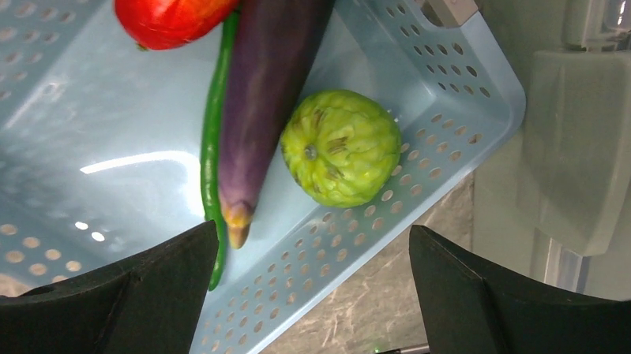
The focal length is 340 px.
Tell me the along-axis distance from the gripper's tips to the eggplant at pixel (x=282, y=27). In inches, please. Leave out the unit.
3.7
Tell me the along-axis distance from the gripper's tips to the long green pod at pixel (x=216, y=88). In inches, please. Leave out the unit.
4.1
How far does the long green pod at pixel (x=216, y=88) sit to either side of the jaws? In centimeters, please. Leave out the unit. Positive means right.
-6.4
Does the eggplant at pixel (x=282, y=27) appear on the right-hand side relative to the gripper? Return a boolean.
False
